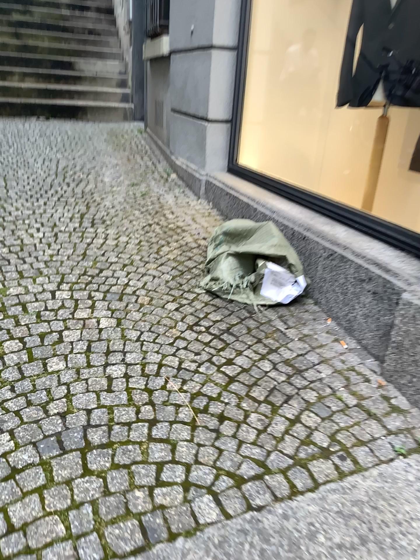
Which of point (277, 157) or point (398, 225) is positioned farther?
point (277, 157)

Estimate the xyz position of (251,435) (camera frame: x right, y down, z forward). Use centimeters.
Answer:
(11, 42, 123)

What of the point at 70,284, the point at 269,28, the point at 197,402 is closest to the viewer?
the point at 197,402

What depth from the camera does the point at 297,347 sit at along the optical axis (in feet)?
5.24

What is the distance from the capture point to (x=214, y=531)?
0.97 m

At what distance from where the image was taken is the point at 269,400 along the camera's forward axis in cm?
135

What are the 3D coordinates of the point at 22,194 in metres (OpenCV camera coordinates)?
(-1.12, -0.47, 2.79)

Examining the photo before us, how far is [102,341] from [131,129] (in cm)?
360

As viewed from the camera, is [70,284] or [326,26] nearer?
[70,284]

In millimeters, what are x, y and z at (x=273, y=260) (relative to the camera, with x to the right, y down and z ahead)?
(258, -54, 1877)

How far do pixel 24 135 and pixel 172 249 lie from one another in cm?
269

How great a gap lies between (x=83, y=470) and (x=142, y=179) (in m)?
2.40

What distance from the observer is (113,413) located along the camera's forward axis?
125cm

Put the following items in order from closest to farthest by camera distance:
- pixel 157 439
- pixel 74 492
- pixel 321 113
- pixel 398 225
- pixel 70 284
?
1. pixel 74 492
2. pixel 157 439
3. pixel 70 284
4. pixel 398 225
5. pixel 321 113

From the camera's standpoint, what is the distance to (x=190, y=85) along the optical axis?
3135mm

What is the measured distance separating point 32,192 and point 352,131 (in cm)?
197

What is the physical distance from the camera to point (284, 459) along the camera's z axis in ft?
3.83

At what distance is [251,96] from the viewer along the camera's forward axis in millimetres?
2875

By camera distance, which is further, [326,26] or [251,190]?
[326,26]

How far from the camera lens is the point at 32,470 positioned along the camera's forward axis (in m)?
1.08

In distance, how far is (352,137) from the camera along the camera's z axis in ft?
9.29

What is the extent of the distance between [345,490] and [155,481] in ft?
1.44

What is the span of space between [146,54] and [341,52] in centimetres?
207
